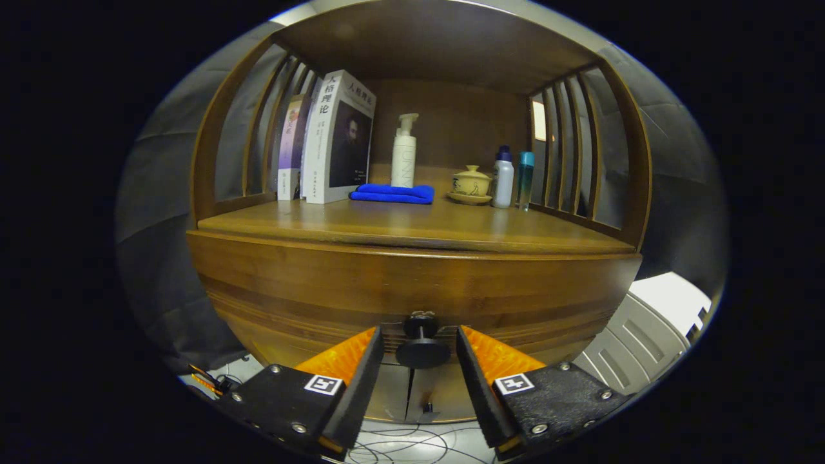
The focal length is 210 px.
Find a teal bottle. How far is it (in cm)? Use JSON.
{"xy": [525, 180], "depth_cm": 37.8}
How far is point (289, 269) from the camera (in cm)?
13.7
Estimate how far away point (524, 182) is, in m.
0.380
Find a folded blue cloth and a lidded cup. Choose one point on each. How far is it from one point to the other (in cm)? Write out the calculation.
Folded blue cloth: pixel (392, 194), depth ≈ 33.4 cm
Lidded cup: pixel (470, 183), depth ≈ 34.9 cm
Difference across the image ≈ 13.6 cm
Depth difference = 34.9 − 33.4 = 1.5 cm
Distance = √(difference across the image² + depth difference²) = √(13.6² + 1.5²) = 13.7 cm
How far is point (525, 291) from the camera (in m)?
0.147
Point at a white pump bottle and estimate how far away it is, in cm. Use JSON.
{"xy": [404, 154], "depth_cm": 35.1}
